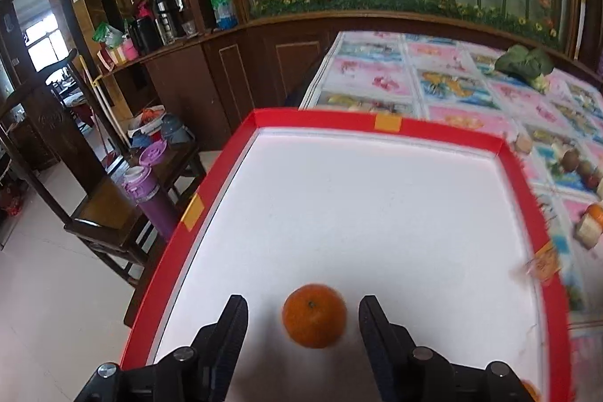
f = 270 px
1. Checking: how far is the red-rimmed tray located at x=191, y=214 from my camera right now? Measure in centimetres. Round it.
18 cm
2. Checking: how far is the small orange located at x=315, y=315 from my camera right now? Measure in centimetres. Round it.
12 cm
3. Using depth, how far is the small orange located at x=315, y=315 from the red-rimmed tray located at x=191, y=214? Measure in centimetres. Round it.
12 cm
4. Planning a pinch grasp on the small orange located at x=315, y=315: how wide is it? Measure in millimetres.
32 mm
